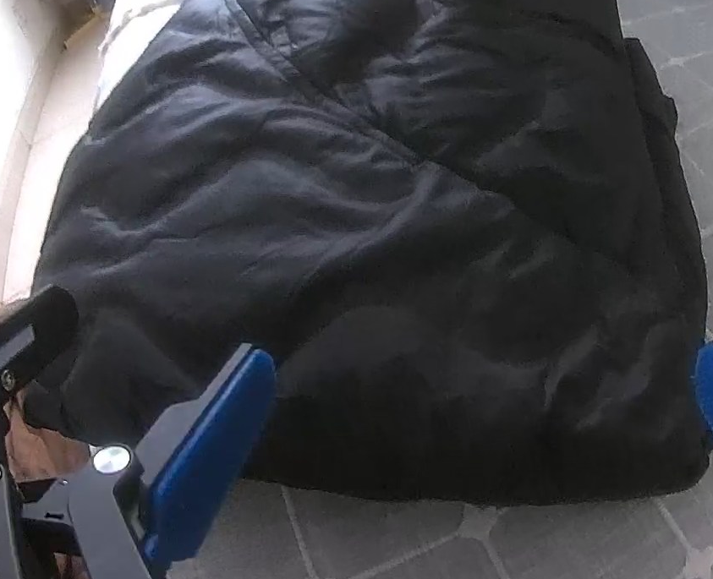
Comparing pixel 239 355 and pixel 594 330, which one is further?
pixel 594 330

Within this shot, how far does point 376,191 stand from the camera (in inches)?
6.55

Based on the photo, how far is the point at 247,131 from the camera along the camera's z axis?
0.184 meters

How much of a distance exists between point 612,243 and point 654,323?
3.2cm

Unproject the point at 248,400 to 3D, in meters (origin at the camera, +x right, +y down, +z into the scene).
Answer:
(-0.024, 0.024, 0.108)

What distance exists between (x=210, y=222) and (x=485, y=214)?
91mm

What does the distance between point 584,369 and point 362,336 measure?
64 mm

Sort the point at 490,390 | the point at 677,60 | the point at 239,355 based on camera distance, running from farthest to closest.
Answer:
the point at 677,60
the point at 490,390
the point at 239,355

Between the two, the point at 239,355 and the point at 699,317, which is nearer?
the point at 239,355

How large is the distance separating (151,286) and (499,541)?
157mm

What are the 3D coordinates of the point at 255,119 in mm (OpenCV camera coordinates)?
(-40, -61, 186)

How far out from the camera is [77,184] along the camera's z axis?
212 millimetres

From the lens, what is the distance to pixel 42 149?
1245mm

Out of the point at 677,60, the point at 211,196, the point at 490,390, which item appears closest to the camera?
the point at 490,390

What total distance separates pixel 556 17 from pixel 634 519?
22.1 centimetres

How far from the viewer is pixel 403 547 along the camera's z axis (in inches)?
7.56

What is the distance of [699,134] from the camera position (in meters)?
0.277

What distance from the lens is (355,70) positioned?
200mm

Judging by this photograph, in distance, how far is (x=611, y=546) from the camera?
0.171 meters

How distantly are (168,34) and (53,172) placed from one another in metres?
1.157

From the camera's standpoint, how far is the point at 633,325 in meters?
0.146

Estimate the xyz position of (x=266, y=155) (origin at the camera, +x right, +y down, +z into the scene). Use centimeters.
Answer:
(-3.3, -4.6, 17.9)

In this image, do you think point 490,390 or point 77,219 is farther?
point 77,219
